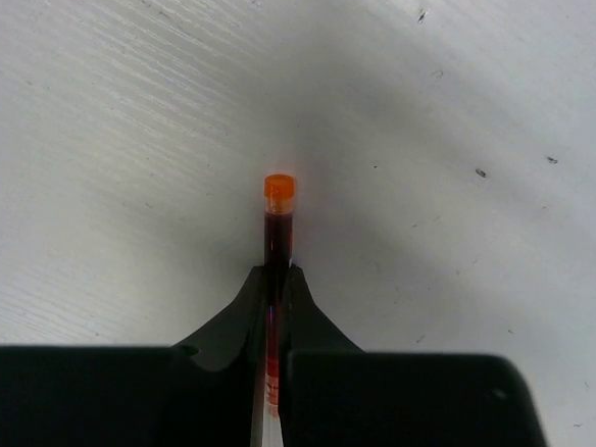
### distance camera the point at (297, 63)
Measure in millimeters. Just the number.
114

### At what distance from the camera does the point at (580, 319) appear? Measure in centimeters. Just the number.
15.9

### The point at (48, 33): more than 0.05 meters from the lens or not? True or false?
True

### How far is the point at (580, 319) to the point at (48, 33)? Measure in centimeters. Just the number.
21.0

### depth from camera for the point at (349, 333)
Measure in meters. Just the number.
0.163

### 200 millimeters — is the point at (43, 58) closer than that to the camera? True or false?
True

